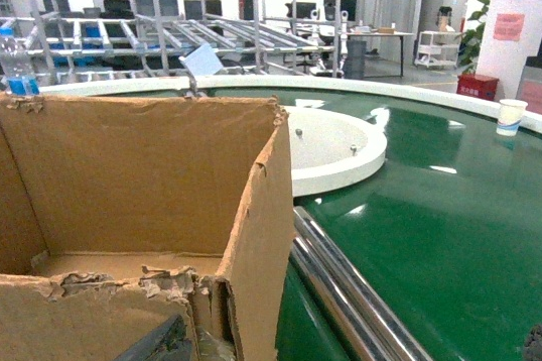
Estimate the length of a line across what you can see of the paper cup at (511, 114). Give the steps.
True size ≈ 9.4 cm
Opposite edges: (509, 135), (514, 100)
Size in the image = √((514 - 509)² + (135 - 100)²) = 35 px
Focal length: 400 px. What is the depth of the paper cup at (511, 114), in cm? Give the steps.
Distance = focal length × true size / size in the image = 400 × 9.4 / 35 = 107.4 cm
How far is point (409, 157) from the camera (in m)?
0.950
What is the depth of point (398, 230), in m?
0.646
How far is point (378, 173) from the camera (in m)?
0.852
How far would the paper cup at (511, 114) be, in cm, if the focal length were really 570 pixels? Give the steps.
Distance = focal length × true size / size in the image = 570 × 9.4 / 35 = 153.1 cm
